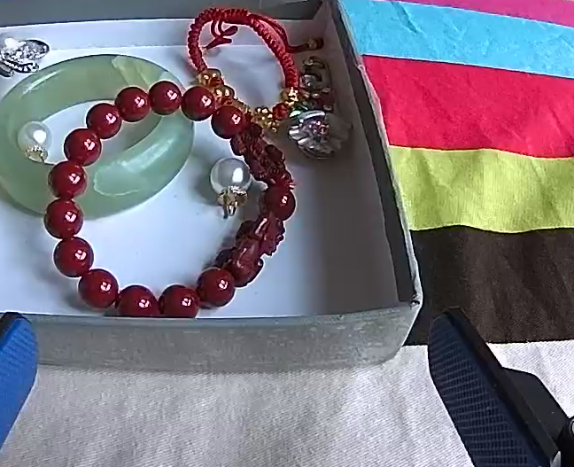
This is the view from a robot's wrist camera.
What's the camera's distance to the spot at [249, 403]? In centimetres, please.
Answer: 14 centimetres
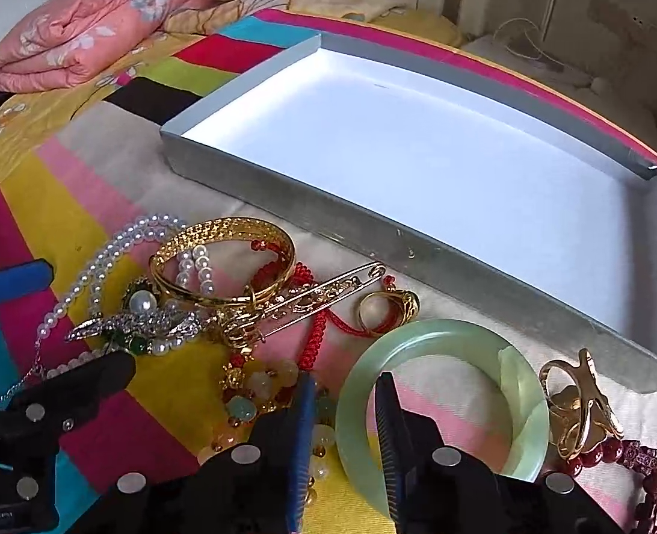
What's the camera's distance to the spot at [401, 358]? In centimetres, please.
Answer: 14 centimetres
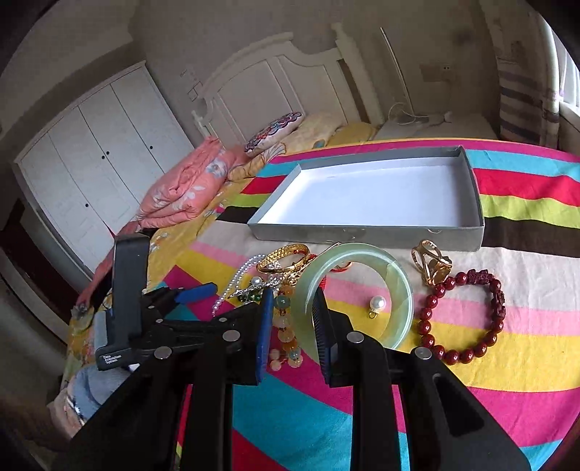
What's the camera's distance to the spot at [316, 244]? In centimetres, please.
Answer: 27 centimetres
